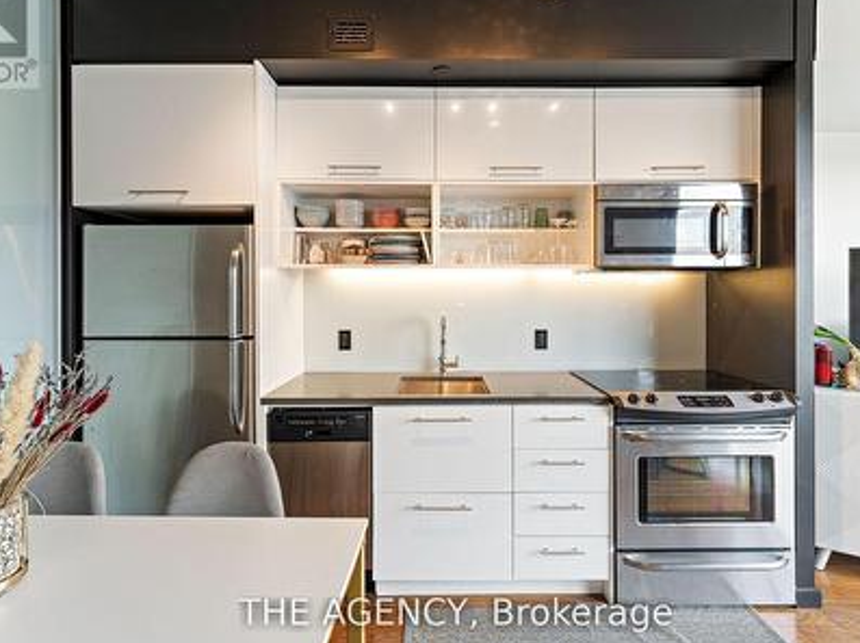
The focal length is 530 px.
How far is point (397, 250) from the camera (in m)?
2.71
